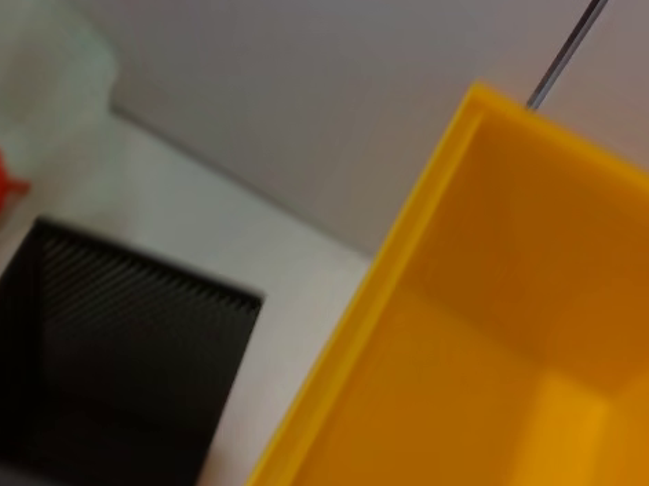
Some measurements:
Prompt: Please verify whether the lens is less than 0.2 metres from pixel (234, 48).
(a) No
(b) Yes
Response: (a) No

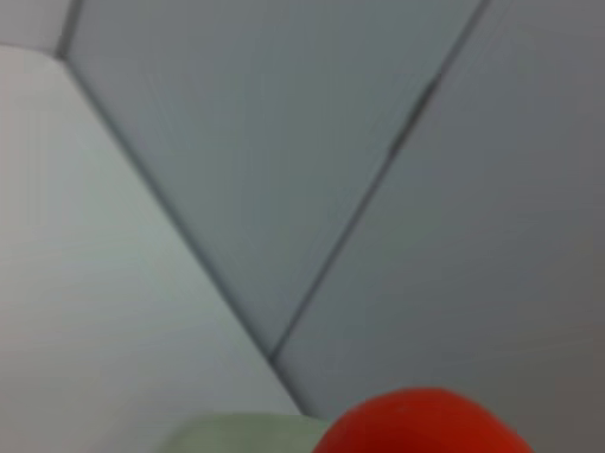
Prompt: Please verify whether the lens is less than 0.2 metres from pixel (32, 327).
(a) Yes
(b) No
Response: (b) No

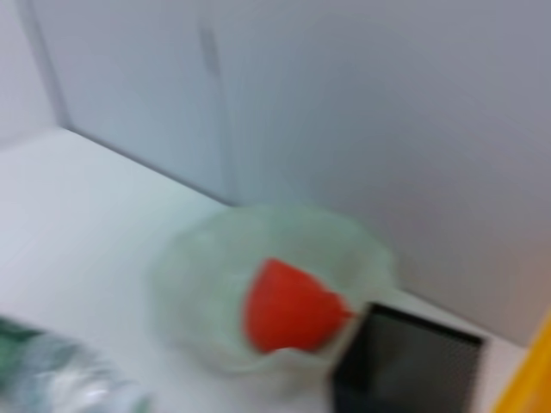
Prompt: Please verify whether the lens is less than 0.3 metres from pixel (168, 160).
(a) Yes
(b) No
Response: (b) No

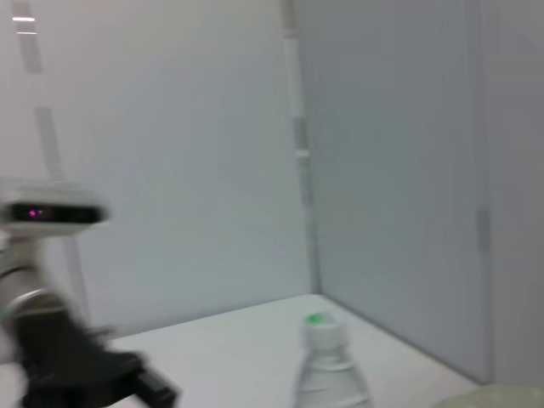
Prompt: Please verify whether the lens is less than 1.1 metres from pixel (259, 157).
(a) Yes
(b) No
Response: (a) Yes

